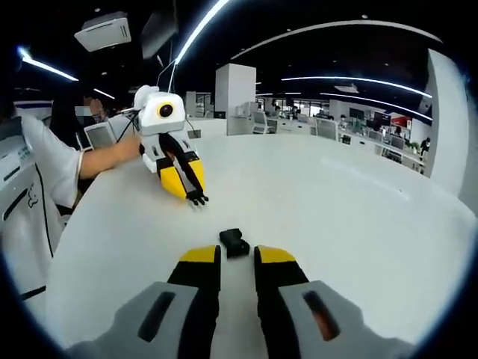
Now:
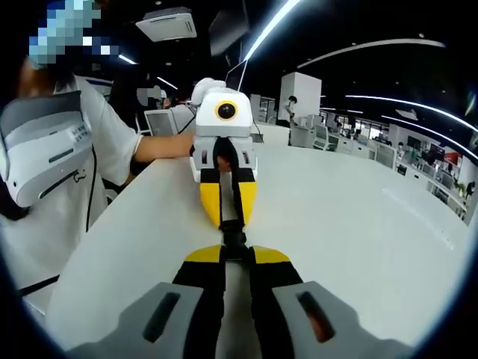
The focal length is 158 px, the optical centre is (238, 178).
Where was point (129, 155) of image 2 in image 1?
[74, 174]
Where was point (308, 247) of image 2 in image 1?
[235, 219]
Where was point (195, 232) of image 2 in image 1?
[135, 226]
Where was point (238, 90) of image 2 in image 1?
[169, 90]
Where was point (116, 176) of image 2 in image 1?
[66, 198]
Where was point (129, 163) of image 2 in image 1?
[76, 182]
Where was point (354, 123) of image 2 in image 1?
[292, 104]
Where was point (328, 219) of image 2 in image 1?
[257, 192]
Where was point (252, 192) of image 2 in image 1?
moved
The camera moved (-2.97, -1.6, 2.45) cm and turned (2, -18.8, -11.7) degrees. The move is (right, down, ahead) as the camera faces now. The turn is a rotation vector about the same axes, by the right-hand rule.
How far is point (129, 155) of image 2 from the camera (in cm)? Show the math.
Match in image 1: (74, 174)
Lens distortion: too large to triangulate
Depth by eye ≈ 33.7 cm
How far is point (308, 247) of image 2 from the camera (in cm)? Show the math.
Match in image 1: (235, 219)
Lens distortion: too large to triangulate
Depth by eye ≈ 14.2 cm
